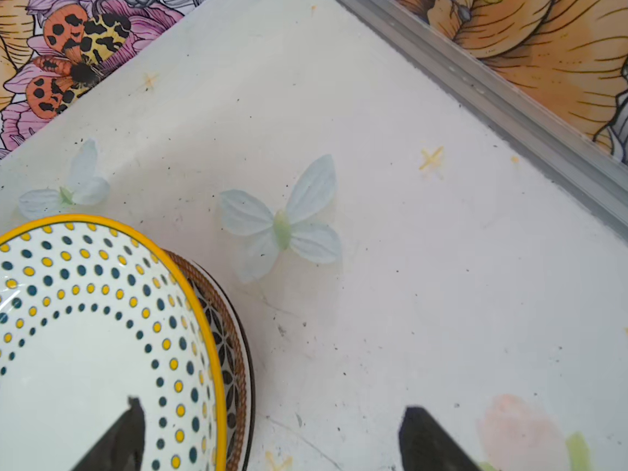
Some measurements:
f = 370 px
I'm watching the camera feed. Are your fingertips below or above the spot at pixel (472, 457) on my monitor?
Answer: above
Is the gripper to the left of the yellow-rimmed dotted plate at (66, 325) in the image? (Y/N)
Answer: N
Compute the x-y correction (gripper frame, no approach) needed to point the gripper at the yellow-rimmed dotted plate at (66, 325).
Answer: left by 5.3 inches, down by 3.1 inches
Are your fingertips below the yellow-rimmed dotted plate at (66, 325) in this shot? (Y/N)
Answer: Y
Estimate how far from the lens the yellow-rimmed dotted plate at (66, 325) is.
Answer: 9.3 inches
